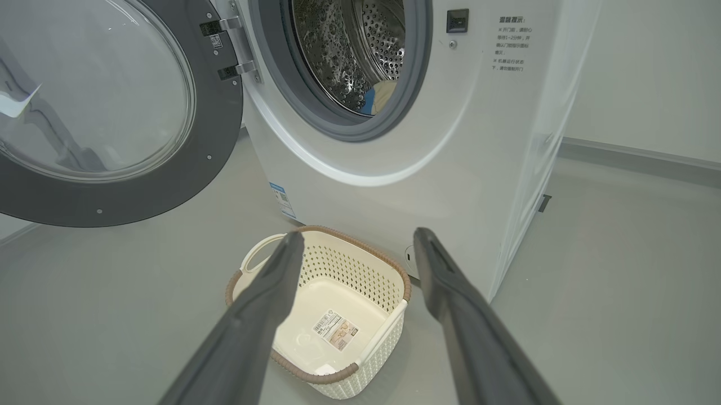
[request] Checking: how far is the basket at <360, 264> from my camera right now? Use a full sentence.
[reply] As far as I can tell, the basket at <360, 264> is 52.3 centimeters from the camera.
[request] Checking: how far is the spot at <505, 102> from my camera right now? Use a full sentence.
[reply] As far as I can tell, the spot at <505, 102> is 27.2 centimeters from the camera.
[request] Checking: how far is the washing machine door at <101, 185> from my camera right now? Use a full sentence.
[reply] As far as I can tell, the washing machine door at <101, 185> is 43.0 centimeters from the camera.
